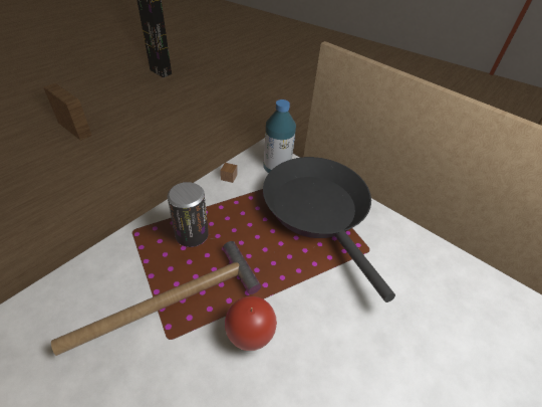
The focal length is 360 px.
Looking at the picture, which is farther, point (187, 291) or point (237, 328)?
point (187, 291)

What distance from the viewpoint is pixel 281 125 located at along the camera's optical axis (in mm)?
799

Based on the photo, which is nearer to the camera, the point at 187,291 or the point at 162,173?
the point at 187,291

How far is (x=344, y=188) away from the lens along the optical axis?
864mm

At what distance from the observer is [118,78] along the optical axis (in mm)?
2468

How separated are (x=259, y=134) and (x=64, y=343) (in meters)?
1.70

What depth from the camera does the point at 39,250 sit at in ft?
4.87

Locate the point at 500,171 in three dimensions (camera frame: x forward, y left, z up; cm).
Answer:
(85.5, -55.1, 7.7)

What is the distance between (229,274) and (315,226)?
0.726 feet

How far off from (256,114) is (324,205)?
1.57 metres

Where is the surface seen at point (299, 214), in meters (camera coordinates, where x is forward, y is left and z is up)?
(0.801, -0.064, -0.024)

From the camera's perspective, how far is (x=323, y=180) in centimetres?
88.4

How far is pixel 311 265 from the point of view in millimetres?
713

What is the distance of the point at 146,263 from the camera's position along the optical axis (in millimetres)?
696

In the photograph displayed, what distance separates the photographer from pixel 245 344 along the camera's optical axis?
55.1 centimetres

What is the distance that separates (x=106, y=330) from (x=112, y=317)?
21 mm

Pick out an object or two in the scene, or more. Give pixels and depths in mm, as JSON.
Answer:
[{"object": "hammer", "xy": [162, 300], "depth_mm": 619}, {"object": "bottle", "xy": [279, 136], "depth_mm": 809}, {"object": "can", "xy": [189, 214], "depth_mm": 656}, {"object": "cube", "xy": [229, 172], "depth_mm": 845}]
